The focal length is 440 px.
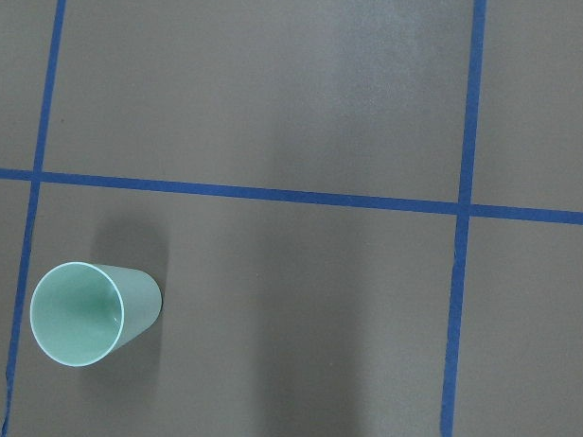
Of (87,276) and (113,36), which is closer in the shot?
(87,276)

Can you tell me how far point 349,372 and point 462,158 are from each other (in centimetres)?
20.6

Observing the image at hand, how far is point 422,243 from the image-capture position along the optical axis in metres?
0.369

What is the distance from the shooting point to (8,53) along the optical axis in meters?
0.449

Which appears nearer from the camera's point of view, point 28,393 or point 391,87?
point 391,87

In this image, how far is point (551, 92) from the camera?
1.178ft

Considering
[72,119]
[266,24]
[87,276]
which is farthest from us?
[72,119]

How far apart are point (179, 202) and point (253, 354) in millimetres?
154

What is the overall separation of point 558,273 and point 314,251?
199 millimetres

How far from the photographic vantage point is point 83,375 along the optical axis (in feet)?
1.354

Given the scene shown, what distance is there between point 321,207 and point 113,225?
0.200 metres

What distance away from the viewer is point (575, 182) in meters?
0.352

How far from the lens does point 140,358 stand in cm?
40.5

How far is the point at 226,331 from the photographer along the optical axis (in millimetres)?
393

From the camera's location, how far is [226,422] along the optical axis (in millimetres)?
388

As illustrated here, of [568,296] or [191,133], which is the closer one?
[568,296]

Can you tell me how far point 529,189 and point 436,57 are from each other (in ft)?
0.449

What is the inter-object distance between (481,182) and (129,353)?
349 mm

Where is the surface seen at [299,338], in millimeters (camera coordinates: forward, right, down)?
(382, 7, 105)

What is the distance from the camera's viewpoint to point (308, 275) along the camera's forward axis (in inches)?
15.12

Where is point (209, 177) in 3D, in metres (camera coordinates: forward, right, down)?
(0.404, -0.076, -0.038)

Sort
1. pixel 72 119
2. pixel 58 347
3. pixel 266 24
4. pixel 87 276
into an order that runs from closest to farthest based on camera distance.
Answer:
pixel 58 347 → pixel 87 276 → pixel 266 24 → pixel 72 119

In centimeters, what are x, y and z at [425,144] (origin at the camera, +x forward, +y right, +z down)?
(37.4, 11.5, -6.4)
